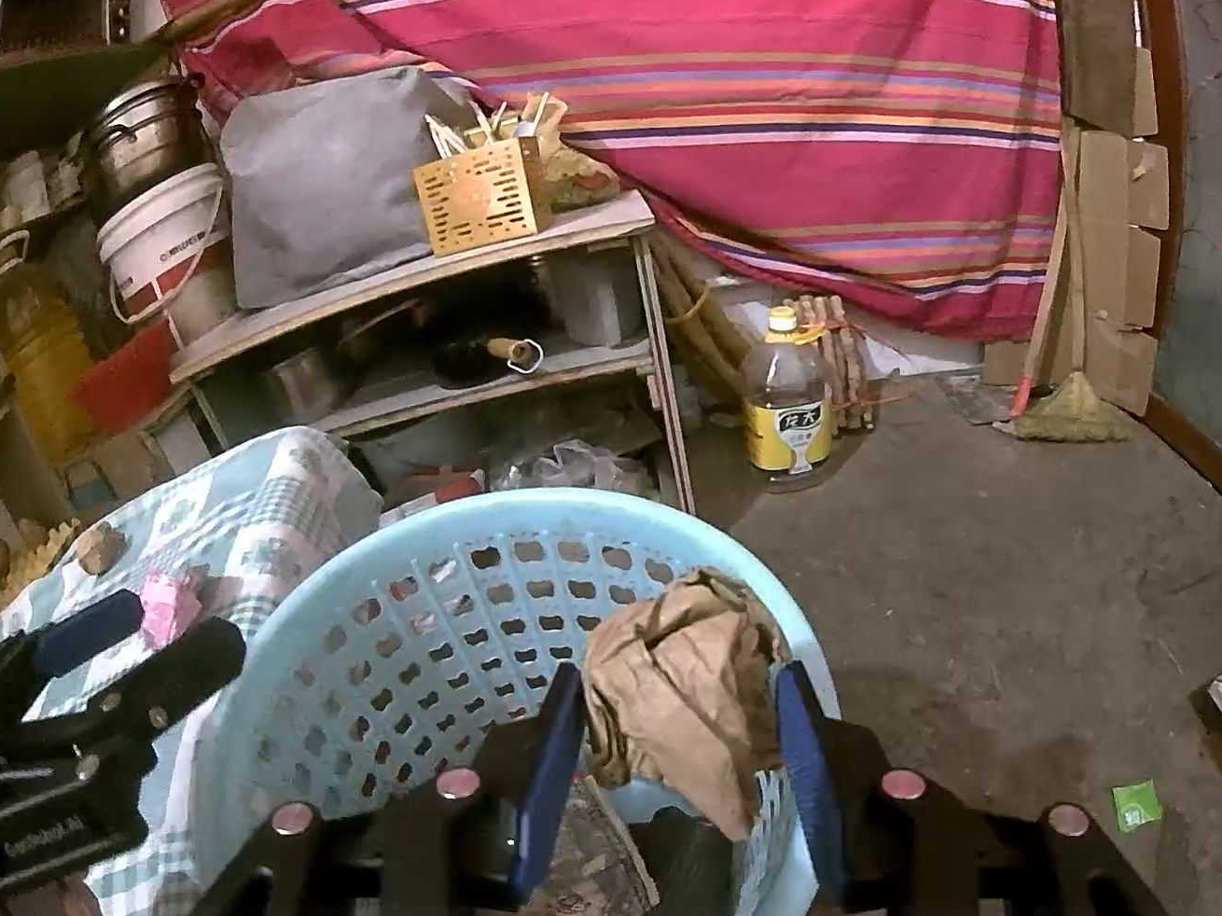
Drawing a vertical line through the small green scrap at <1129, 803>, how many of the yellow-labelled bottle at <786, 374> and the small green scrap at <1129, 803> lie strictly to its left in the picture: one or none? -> one
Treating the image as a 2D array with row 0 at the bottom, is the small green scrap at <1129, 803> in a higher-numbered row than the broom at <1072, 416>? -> no
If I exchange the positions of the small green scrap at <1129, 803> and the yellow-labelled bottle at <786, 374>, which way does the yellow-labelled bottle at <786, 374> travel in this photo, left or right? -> right
